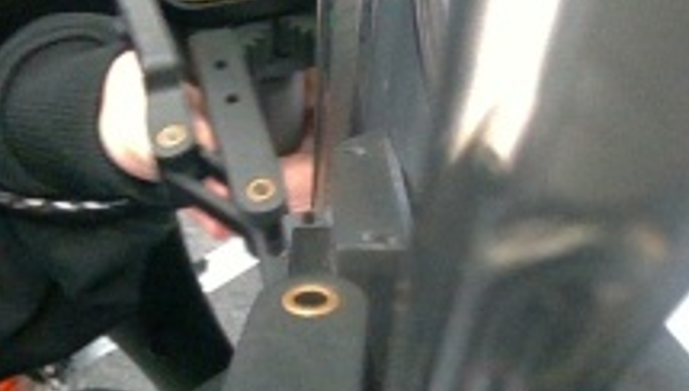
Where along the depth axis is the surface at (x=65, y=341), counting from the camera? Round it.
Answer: roughly 0.32 meters
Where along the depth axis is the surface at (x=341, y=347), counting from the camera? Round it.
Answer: roughly 0.07 meters
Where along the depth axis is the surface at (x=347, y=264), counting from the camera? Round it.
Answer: roughly 0.08 meters
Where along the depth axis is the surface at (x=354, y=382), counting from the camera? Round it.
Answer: roughly 0.06 meters
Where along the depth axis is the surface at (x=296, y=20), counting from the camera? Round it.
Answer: roughly 0.16 meters
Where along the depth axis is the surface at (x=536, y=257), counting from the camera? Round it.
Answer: roughly 0.05 meters
